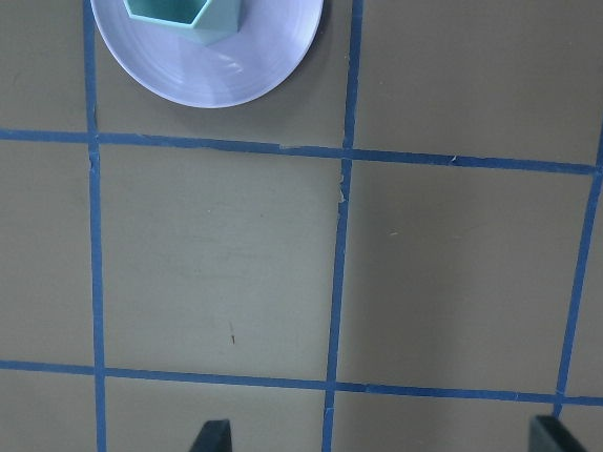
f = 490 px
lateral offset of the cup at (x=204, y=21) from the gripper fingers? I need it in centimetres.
11.3 centimetres to the left.

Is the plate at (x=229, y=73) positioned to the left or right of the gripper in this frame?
Left.

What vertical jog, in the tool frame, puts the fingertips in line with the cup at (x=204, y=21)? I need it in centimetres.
20.5 centimetres up.

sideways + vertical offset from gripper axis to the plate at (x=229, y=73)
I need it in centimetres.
11.5 centimetres to the left, then 18.9 centimetres up.

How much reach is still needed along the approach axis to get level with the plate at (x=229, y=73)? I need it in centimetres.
30.6 centimetres.

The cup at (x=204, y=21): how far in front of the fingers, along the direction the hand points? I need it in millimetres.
222 millimetres.

